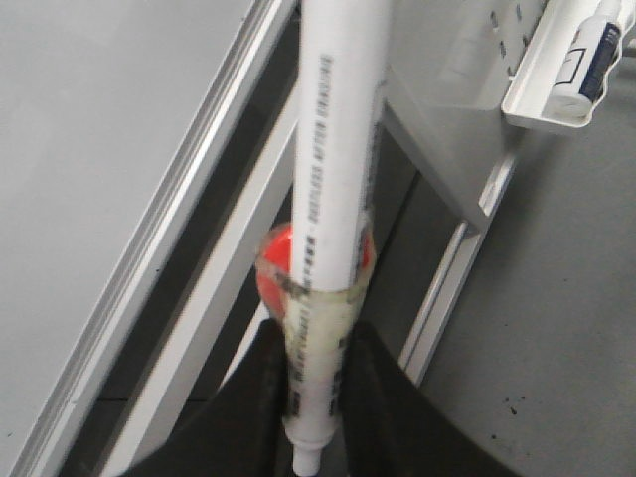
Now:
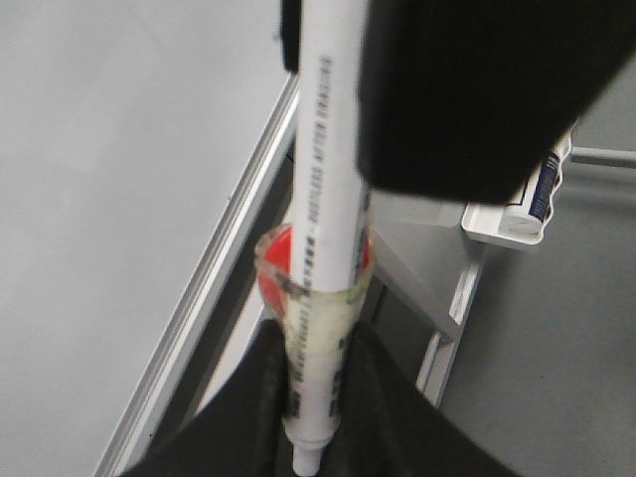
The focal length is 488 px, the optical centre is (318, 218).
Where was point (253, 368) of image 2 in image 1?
on the gripper
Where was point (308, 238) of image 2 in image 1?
moved
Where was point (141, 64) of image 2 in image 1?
out of view
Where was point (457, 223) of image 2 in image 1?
[497, 105]
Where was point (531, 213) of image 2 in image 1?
[581, 92]
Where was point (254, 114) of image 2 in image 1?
out of view
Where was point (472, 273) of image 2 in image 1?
[507, 164]
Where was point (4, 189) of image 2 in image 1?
out of view
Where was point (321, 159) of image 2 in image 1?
moved
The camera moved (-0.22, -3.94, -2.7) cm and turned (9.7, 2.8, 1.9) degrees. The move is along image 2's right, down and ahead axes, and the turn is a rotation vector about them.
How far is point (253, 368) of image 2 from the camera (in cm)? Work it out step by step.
Same point in image 1: it moves with the camera, so can't triangulate
Depth ≈ 8.9 cm
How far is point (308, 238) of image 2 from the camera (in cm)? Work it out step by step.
Same point in image 1: it moved, so can't triangulate
Depth ≈ 8.7 cm
